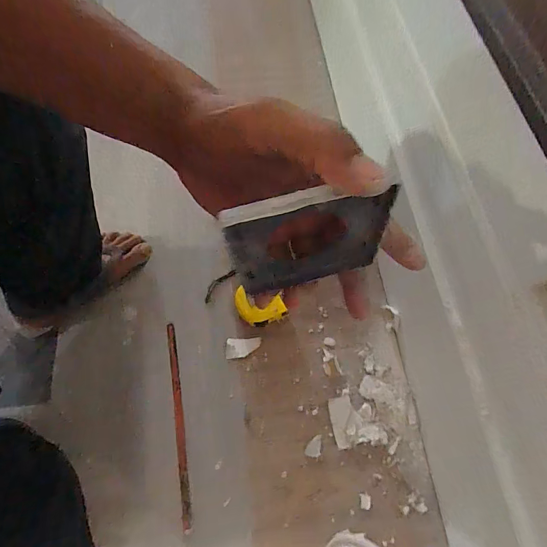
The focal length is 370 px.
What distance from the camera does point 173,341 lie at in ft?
2.132

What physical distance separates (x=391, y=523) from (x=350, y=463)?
91mm

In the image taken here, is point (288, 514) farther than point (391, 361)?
No

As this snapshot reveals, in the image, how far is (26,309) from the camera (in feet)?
1.767

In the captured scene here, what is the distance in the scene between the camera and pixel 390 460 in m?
0.568

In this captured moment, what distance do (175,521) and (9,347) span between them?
382mm

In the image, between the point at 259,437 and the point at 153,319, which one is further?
the point at 153,319

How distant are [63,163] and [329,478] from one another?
542 millimetres

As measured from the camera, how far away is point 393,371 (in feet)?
2.058

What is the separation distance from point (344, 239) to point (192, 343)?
48.5cm

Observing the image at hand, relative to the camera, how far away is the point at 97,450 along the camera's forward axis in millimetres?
569

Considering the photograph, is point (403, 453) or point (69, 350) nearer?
point (403, 453)

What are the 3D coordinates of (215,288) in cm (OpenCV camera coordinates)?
(-10.6, 2.8, 68.5)

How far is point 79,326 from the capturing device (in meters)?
0.649

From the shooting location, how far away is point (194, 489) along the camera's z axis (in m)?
0.548

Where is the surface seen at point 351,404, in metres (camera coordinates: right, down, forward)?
(0.124, 0.209, 0.598)

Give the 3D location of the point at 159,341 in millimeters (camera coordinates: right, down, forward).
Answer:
(-197, 117, 651)

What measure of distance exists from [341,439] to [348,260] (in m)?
0.436

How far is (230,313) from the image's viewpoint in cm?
66.3

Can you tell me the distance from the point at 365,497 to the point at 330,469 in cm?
6.0

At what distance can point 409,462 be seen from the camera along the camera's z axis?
567 mm
